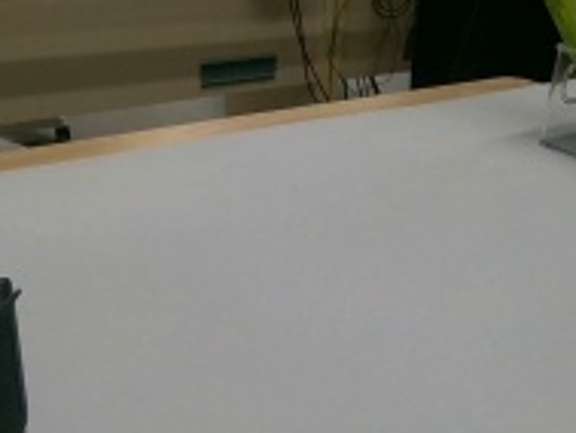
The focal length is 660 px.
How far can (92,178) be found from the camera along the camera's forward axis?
42.6 centimetres

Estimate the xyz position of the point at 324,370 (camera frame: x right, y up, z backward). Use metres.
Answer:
(0.014, -0.061, -0.259)

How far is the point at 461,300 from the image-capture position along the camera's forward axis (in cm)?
30.9

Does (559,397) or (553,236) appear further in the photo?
(553,236)

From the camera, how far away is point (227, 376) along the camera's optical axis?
25.2 cm

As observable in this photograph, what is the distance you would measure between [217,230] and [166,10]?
49.57 inches

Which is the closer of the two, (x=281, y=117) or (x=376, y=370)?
(x=376, y=370)

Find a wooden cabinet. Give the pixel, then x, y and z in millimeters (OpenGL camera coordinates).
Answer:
(74, 35), at (-457, 386, -1424)

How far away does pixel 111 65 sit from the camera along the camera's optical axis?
149.5cm

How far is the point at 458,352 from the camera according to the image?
27.3 cm

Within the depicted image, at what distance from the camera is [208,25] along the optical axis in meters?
1.577

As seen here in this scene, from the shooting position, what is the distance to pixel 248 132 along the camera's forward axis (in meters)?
0.515

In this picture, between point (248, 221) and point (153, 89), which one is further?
point (153, 89)

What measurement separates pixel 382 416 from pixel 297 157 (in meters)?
0.265

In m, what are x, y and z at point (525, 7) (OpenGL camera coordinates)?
(0.468, 0.410, -1.351)

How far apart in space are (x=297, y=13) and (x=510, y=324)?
149.9 cm

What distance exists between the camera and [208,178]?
1.421ft

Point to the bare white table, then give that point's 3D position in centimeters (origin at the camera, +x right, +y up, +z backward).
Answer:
[257, 294], at (-1.4, -3.7, -30.8)

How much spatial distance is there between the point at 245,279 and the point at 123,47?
50.72 inches
